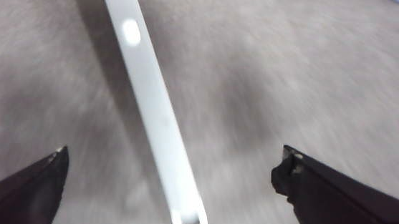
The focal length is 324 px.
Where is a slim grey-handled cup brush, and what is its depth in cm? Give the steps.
Position in the image: (147, 87)
Edge pixels: (132, 86), (163, 77)
Size in the image = √((163 - 132)² + (86 - 77)²) = 32 px
Actual size ≈ 2.0 cm
Depth = focal length × actual size / size in the image = 324 × 2.0 / 32 = 20.2 cm
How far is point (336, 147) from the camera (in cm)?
21.2
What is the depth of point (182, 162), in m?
0.191
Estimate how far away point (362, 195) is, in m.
0.090
